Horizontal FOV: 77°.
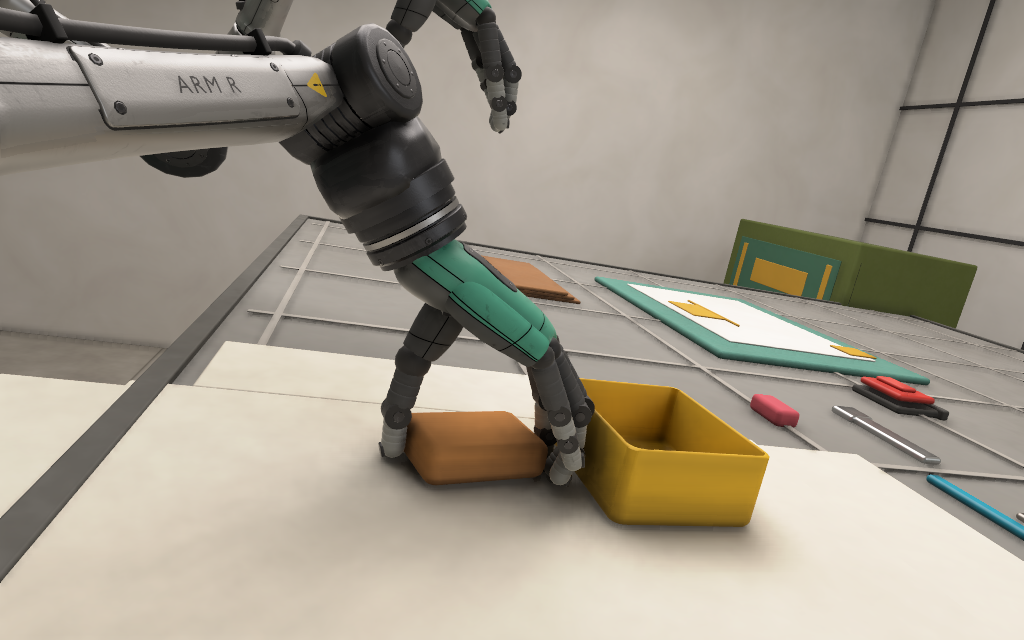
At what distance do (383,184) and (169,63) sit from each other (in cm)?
11.1

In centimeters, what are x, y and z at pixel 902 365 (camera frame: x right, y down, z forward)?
(66.2, 7.7, 108.5)

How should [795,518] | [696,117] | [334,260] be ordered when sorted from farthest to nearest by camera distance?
[696,117] > [334,260] > [795,518]

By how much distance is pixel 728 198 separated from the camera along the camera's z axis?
9.196 feet

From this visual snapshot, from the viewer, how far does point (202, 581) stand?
26.9 centimetres

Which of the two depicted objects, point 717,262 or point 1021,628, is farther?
point 717,262

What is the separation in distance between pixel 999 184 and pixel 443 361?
8.594ft

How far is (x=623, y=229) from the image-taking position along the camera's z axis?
107.86 inches

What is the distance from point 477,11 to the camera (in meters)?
0.539

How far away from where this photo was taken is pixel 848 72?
2.765m

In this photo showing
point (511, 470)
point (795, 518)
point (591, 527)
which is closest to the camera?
point (591, 527)

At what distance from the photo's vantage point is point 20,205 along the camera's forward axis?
2.251 metres

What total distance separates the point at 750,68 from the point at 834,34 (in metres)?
0.403

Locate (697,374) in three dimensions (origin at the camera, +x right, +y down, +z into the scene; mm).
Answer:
(223, 65, 769)

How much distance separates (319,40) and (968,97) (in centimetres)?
252.6

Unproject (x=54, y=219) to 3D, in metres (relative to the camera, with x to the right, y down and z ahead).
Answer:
(-1.633, -0.359, 2.284)

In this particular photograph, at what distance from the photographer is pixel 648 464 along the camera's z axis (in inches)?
14.56

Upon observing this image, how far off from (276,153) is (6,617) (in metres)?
2.369

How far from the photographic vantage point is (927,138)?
2.710 metres

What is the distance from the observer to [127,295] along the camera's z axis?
2400 mm

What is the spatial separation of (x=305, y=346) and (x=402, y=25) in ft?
0.969

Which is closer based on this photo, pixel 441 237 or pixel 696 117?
pixel 441 237

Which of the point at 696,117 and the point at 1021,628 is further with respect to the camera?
the point at 696,117
